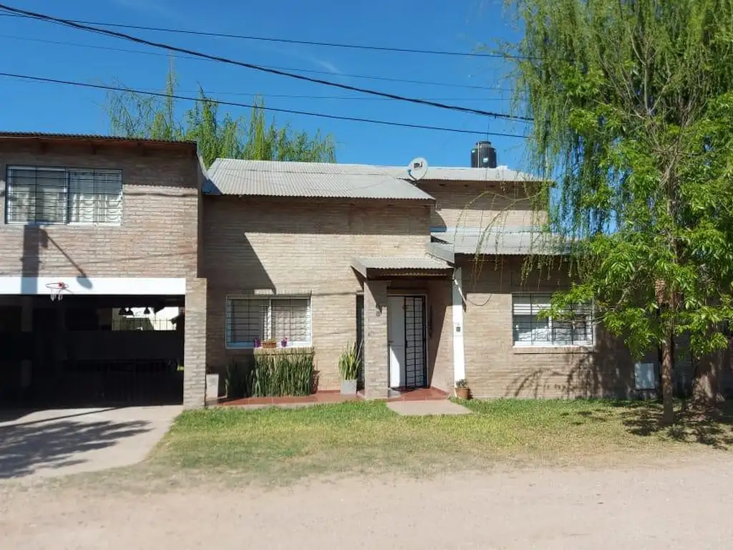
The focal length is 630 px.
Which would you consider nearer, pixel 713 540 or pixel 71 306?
pixel 713 540

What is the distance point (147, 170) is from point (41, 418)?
16.0 ft

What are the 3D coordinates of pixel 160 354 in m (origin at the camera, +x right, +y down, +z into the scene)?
(-5.80, 2.23, 17.64)

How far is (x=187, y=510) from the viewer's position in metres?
5.84

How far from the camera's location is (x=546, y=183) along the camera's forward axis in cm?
1009

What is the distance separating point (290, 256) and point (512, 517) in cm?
915

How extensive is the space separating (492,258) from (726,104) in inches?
222

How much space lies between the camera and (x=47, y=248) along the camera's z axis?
1139 centimetres

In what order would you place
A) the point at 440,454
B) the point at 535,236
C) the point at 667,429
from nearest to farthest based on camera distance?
the point at 440,454 < the point at 667,429 < the point at 535,236

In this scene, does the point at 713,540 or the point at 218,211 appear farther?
the point at 218,211

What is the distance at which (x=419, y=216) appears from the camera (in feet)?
48.1

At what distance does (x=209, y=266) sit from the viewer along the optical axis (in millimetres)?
13555

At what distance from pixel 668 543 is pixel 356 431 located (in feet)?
17.4

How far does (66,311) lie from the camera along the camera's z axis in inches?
787

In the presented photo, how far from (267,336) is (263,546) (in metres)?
9.00

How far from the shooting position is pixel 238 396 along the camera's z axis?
1310 cm

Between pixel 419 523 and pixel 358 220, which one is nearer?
pixel 419 523

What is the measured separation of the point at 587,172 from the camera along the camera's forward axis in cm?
979

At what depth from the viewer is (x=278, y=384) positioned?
1317cm

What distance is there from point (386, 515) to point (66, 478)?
12.6 feet

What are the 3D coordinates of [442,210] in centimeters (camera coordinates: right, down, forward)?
(207, -176, 1717)

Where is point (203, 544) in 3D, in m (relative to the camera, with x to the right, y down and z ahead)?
(-1.30, 2.14, 4.98)

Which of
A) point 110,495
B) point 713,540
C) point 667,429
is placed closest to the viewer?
point 713,540
